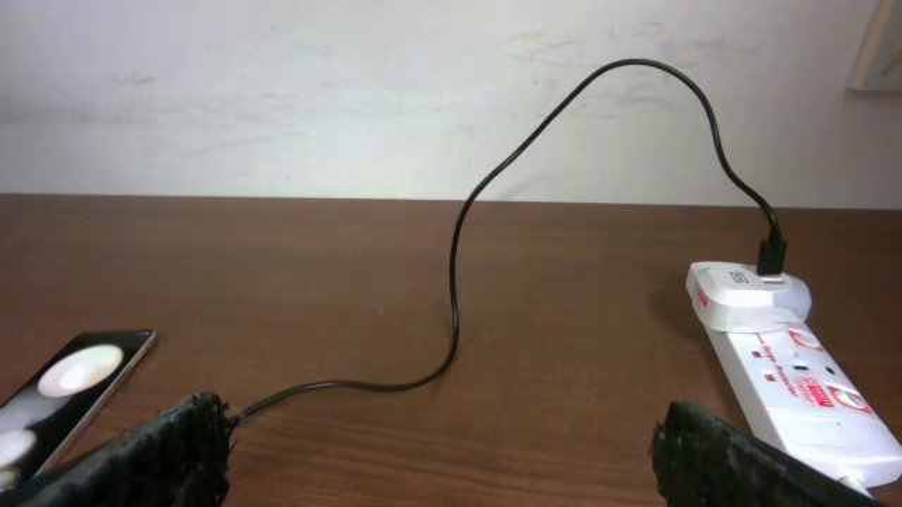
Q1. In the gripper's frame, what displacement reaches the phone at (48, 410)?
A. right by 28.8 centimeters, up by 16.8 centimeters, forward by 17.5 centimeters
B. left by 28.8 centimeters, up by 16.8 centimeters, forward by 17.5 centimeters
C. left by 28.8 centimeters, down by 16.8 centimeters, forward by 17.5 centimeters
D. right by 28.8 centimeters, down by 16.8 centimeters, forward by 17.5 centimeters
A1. C

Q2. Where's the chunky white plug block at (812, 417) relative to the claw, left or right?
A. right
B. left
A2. A

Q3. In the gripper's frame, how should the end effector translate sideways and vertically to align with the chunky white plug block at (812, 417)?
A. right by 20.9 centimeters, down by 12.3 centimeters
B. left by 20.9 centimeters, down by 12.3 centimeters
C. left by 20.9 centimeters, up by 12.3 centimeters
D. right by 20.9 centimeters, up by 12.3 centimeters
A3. A

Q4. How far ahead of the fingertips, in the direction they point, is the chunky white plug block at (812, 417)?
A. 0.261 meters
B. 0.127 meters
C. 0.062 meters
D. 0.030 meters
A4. B

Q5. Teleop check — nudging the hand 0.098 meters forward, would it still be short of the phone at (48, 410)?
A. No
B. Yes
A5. B

